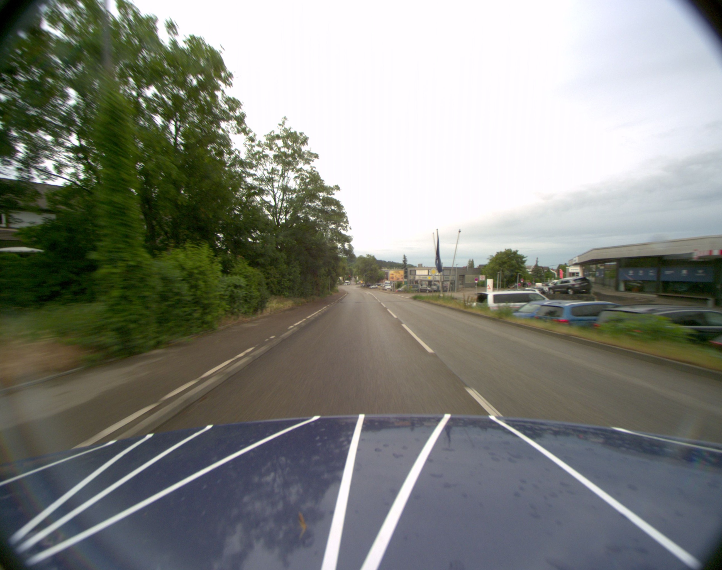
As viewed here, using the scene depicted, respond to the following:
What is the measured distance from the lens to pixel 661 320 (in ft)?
18.3

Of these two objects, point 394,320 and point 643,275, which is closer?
point 394,320

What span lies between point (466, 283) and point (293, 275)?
2482 inches

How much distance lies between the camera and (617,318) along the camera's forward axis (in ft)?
20.0

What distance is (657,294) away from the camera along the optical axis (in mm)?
20074

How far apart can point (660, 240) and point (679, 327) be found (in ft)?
64.6

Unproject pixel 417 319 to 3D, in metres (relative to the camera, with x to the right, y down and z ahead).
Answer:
(2.48, 1.40, 11.43)

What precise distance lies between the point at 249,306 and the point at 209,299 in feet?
8.68

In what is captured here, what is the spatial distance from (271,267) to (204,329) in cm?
1055

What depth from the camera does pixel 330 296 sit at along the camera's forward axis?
108 feet

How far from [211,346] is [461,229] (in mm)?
23526

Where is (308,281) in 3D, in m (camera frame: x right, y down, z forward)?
(-5.04, -0.57, 23.65)

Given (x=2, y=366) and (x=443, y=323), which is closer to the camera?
(x=2, y=366)

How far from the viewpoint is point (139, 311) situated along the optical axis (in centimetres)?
525

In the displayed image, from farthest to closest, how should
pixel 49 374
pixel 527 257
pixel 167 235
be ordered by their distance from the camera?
pixel 527 257
pixel 167 235
pixel 49 374

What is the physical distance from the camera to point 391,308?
16099 millimetres

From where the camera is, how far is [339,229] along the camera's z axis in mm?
21541

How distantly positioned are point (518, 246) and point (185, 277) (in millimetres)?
88597

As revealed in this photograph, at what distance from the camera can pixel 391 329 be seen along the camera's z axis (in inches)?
353

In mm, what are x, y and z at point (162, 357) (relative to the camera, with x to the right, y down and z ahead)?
(-4509, 1564, 5728)

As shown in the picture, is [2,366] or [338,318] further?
[338,318]

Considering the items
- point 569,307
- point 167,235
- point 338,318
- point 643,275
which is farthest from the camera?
point 643,275

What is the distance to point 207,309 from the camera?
8164 millimetres
